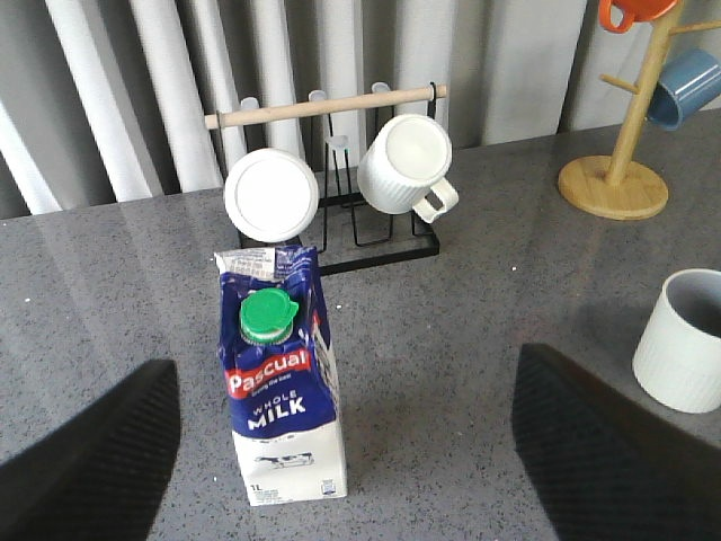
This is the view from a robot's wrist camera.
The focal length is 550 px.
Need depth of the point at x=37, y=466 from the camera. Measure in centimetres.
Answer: 7.1 centimetres.
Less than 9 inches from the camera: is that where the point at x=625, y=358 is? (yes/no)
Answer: No.
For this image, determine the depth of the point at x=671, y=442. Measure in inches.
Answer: 2.9 inches.
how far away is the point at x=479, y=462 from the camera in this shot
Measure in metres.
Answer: 0.451 metres.
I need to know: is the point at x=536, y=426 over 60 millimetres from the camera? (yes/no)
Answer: Yes.
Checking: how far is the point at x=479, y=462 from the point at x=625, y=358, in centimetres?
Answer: 18.7 centimetres.
